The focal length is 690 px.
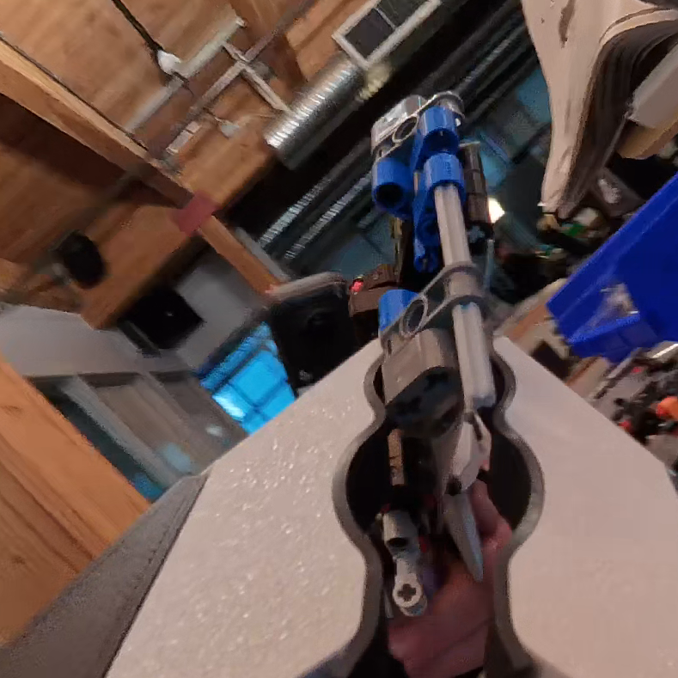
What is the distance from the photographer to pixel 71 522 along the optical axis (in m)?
0.82

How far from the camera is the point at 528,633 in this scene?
6.7 centimetres

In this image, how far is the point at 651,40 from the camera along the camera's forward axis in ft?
1.16

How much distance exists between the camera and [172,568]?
8.0 centimetres

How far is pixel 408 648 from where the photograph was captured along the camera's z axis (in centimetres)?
26.0

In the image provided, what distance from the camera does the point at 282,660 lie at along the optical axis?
0.222 feet

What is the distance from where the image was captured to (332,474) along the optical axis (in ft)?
0.30

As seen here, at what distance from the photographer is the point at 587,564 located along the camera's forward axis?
75mm
